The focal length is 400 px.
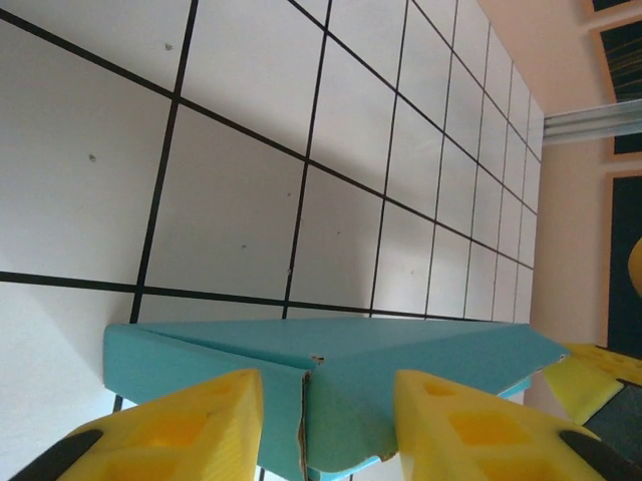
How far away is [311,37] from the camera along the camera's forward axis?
27.9 cm

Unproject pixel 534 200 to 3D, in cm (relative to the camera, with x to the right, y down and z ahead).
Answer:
(38.3, -7.5, 70.3)

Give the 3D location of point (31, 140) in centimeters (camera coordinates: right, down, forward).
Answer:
(-11.7, -4.2, 16.0)

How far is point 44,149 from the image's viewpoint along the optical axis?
0.536ft

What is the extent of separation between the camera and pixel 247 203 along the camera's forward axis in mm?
241

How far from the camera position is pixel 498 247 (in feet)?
1.87

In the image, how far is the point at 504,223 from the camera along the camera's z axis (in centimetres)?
58.7

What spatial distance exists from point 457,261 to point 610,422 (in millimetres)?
274

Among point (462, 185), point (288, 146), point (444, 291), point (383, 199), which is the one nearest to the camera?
point (288, 146)

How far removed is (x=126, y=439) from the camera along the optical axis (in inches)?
2.41

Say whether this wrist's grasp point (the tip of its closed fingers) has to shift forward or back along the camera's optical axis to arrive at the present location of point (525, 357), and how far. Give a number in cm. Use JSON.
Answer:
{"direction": "forward", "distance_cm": 9.2}

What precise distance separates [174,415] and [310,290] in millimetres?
214

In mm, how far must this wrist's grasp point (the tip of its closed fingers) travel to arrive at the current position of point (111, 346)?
125

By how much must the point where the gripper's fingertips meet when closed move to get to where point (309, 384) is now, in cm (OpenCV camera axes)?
(-0.4, 0.2, 0.8)

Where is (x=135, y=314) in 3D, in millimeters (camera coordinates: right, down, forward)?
(-89, 35, 193)

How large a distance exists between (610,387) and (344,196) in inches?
7.93

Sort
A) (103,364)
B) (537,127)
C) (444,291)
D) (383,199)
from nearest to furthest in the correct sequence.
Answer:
(103,364), (383,199), (444,291), (537,127)

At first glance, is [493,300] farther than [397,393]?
Yes

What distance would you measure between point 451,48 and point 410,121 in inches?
5.34

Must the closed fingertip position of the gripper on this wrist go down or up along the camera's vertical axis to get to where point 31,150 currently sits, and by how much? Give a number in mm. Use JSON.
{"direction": "up", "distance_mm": 72}

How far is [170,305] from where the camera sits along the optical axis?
0.21 meters

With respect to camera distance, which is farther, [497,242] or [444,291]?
[497,242]

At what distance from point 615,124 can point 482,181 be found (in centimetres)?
37.2

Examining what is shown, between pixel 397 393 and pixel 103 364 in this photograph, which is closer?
pixel 397 393

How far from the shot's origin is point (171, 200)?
205 millimetres

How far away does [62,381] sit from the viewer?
0.17 meters
